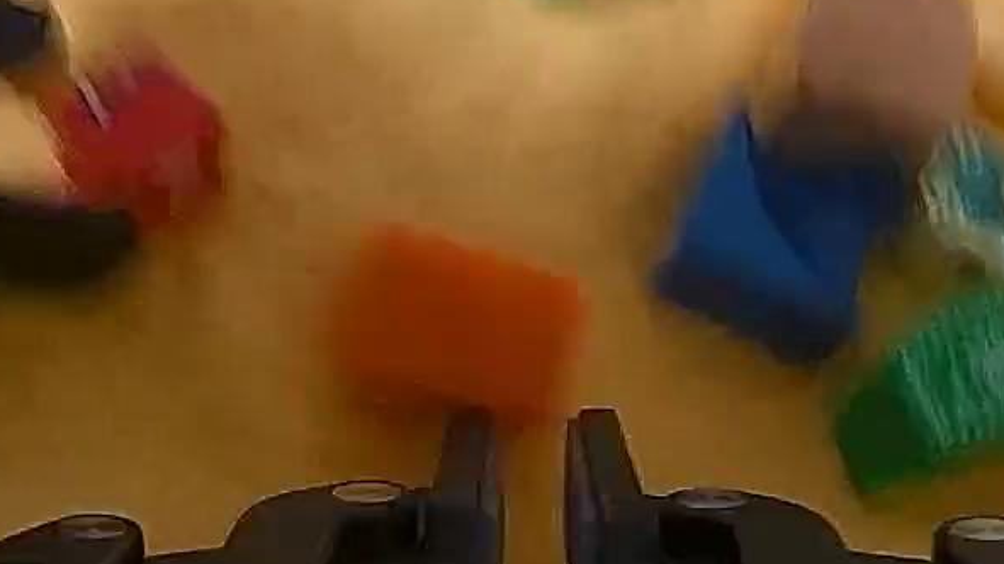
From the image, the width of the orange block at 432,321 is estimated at 2.2 centimeters.
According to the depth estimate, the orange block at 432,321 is 17.1 centimeters from the camera.
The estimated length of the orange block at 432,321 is 3.4 centimeters.
